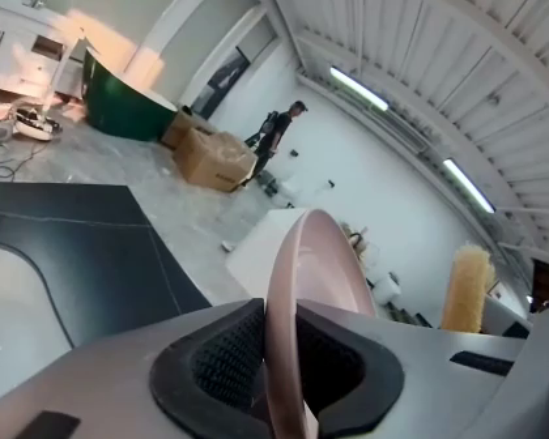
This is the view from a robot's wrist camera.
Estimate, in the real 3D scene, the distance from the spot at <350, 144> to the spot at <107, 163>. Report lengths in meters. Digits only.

4.23

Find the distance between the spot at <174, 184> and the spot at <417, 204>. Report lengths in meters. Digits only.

4.43

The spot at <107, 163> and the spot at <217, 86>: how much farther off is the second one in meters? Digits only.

1.83

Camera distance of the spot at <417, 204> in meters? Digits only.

3.70

